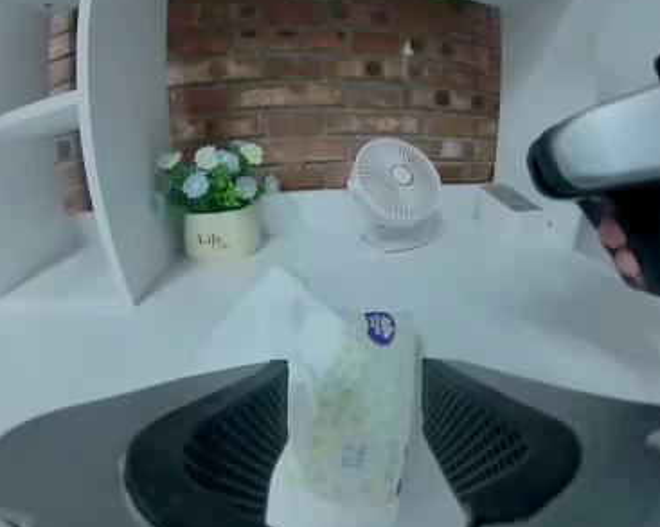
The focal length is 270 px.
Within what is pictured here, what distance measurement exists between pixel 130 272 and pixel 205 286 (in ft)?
0.329

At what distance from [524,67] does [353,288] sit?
0.568m

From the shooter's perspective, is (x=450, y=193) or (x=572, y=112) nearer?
(x=572, y=112)

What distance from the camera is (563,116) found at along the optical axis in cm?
34.3

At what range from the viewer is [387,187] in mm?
389

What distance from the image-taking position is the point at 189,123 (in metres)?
0.493

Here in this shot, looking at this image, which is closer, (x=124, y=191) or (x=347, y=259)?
(x=124, y=191)

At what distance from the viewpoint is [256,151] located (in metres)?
0.390

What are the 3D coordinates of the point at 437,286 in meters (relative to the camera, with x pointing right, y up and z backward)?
(0.144, -0.034, -0.349)

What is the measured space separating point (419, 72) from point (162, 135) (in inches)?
21.27

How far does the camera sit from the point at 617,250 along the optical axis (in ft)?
0.287

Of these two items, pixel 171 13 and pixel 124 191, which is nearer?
pixel 124 191

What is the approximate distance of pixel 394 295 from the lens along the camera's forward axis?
1.117 ft

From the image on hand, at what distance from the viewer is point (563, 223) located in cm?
40.7

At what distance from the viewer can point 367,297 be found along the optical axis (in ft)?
1.115

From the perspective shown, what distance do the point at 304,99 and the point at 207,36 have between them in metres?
0.242

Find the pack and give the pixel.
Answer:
[349, 401]

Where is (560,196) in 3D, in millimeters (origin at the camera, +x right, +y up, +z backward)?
(85, 23, -78)
